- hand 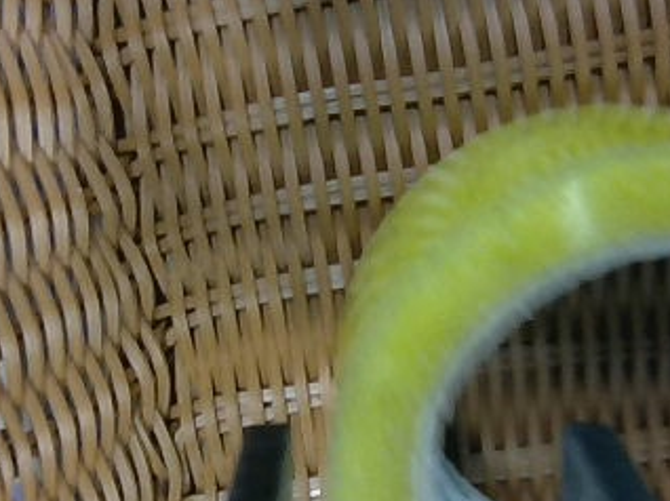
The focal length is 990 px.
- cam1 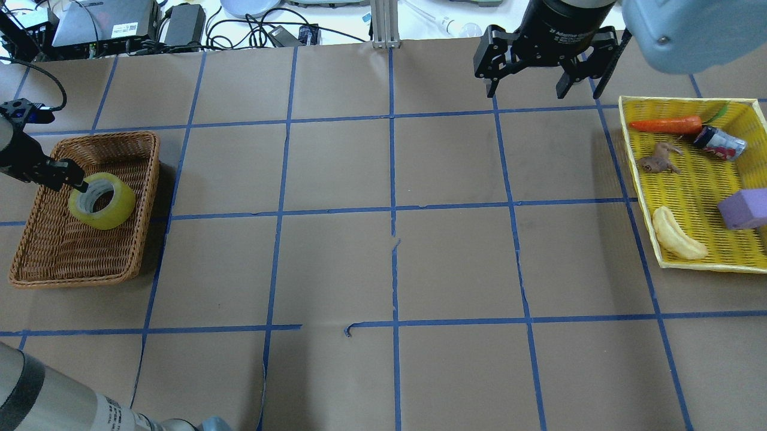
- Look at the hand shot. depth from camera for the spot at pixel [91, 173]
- 201 mm.
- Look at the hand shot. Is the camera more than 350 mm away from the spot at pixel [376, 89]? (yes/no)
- No.
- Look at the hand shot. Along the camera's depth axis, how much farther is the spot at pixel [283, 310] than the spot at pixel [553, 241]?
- 70 mm.
